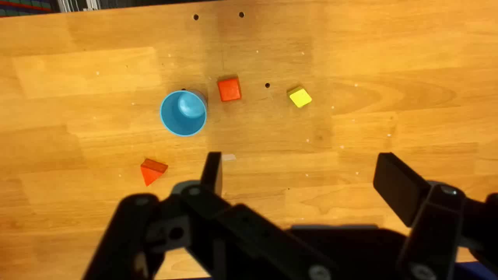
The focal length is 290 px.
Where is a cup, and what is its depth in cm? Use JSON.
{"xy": [183, 113], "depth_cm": 55.1}
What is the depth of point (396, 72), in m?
0.52
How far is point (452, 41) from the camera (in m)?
0.50
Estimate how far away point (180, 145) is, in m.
0.57
